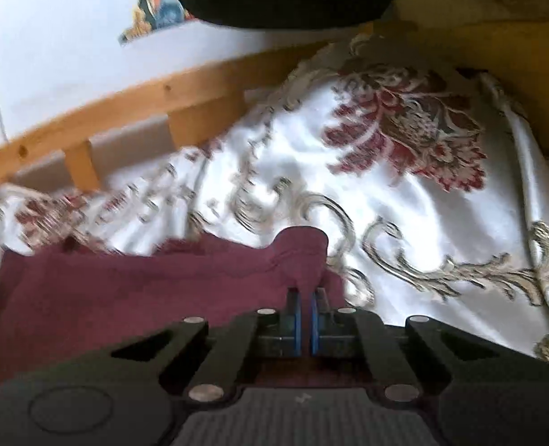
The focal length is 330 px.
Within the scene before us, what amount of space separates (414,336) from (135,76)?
56.2 cm

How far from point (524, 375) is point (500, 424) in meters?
0.02

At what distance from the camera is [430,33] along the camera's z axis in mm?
356

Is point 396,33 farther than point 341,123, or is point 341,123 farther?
point 396,33

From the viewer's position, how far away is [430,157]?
0.23 metres

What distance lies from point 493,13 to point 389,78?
146mm

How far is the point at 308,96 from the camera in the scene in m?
0.34

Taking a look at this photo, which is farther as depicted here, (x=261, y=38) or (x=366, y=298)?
(x=261, y=38)

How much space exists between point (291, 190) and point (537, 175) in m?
0.19

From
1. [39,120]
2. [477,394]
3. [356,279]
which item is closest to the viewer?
[477,394]

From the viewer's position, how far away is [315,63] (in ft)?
1.16

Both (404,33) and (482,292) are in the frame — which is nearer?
(482,292)

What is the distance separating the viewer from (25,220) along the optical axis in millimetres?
432

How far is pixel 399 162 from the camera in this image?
0.23 meters

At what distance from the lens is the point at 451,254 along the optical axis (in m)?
0.18

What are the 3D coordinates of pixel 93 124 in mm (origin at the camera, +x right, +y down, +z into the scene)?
(-282, -148, 447)

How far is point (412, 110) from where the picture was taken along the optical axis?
0.26m

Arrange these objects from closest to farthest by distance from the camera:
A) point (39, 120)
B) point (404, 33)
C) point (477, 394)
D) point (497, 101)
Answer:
point (477, 394), point (497, 101), point (404, 33), point (39, 120)

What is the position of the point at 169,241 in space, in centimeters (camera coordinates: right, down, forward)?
(-9.2, 1.6, 28.2)

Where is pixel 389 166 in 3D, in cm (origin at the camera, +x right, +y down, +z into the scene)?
(8.4, -4.2, 23.5)

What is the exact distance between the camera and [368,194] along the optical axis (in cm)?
23.1

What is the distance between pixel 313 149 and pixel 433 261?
0.15 m

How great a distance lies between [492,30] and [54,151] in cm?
62.3
